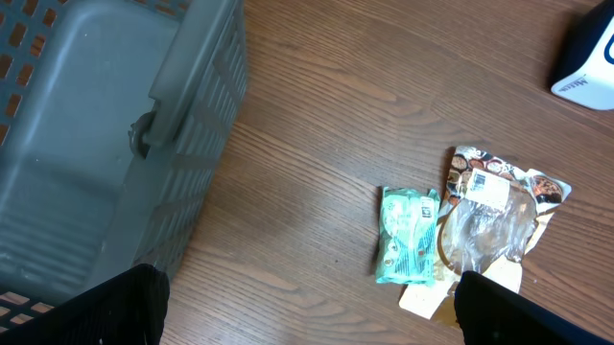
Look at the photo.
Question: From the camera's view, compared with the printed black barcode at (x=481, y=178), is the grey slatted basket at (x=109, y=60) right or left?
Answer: left

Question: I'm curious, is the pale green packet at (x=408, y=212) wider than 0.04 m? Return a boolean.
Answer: True

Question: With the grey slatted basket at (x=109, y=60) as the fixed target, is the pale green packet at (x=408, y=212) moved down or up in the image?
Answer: up

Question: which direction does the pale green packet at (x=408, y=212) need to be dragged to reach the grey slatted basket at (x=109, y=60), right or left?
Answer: left

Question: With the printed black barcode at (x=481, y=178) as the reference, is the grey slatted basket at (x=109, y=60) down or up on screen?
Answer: up

